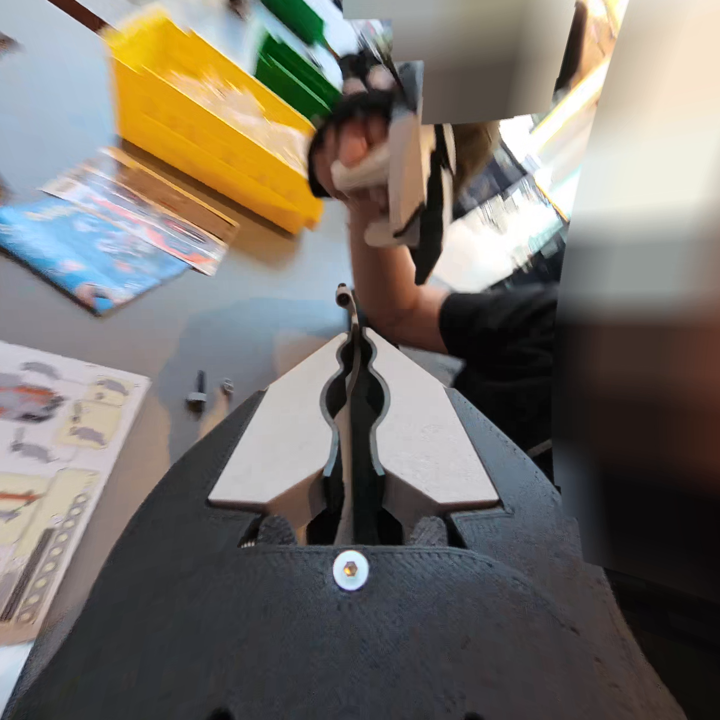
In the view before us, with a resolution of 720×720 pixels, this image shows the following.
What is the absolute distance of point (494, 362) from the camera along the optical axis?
1.329 feet

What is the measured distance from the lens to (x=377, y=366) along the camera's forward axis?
107 mm

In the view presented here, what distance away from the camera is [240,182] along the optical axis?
45.9 cm

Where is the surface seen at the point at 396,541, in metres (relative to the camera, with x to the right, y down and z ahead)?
(0.041, 0.199, 0.332)

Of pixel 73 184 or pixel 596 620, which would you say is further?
pixel 73 184

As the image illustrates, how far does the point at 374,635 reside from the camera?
0.043 meters

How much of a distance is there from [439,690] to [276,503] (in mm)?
40

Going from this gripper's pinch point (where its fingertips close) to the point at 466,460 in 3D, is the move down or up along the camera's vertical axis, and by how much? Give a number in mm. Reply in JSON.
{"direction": "down", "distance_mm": 39}

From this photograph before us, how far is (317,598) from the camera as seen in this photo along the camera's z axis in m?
0.047

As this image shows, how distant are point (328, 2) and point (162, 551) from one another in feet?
6.646

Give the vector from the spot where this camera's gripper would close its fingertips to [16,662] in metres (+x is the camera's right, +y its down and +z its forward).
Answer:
(-0.188, 0.180, 0.013)

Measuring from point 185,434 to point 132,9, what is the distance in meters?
0.866

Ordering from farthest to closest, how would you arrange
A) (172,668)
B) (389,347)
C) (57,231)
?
1. (57,231)
2. (389,347)
3. (172,668)

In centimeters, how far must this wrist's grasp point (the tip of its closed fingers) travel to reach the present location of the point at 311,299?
34.6

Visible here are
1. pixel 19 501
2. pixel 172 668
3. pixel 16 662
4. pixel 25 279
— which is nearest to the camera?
pixel 172 668

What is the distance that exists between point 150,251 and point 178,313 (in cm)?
8.5

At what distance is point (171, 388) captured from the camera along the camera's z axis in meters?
0.291

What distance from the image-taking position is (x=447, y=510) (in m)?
0.063

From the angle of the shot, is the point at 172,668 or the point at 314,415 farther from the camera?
the point at 314,415

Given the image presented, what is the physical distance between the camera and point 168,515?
6.2 centimetres

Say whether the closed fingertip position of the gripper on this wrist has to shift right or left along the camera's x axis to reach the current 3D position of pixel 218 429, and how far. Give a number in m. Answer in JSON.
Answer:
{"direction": "left", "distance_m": 0.038}

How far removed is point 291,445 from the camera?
3.04 inches

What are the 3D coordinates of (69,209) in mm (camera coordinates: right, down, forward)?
(-302, -157, 314)

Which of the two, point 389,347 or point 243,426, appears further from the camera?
point 389,347

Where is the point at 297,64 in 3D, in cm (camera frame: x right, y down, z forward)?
(-16.0, -75.8, 77.4)

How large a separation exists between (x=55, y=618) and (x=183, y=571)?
9.37 inches

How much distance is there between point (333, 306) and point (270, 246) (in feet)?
0.448
